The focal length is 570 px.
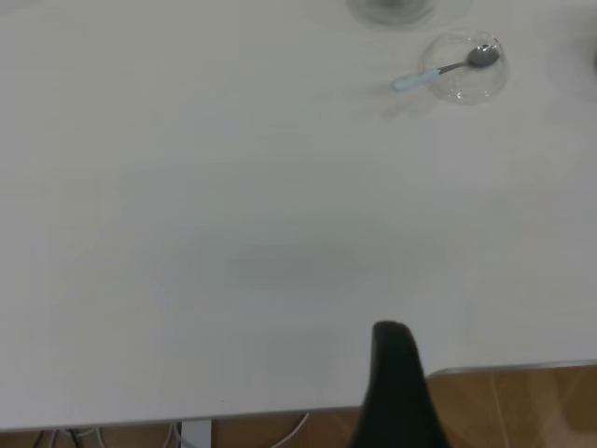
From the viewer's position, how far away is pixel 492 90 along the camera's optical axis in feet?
1.902

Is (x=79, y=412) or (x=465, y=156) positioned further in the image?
(x=465, y=156)

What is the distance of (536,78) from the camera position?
0.587 meters

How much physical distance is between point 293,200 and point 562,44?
338mm

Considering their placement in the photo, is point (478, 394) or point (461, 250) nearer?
point (461, 250)

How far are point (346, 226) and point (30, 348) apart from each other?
281 mm

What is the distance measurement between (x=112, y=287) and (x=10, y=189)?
0.467ft

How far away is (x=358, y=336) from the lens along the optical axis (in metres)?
0.471

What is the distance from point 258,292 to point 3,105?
323 millimetres

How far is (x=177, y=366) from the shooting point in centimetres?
45.9

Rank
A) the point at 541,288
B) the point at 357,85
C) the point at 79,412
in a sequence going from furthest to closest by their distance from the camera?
the point at 357,85 → the point at 541,288 → the point at 79,412

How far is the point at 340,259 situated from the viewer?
50.0 cm

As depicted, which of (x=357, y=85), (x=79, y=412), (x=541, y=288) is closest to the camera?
(x=79, y=412)

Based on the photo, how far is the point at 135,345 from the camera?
1.529ft

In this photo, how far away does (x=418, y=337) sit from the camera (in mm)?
472

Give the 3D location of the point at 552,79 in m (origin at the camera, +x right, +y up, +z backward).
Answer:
(0.252, 0.154, -0.586)

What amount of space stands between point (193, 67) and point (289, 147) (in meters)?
0.139

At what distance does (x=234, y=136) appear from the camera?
554 mm

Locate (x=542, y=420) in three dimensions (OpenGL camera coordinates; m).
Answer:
(0.511, -0.408, -1.241)

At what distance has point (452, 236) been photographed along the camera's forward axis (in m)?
0.510

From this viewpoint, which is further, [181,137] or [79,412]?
[181,137]

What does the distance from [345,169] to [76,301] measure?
26.4 centimetres

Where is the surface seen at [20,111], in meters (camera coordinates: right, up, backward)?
(-0.278, 0.117, -0.564)
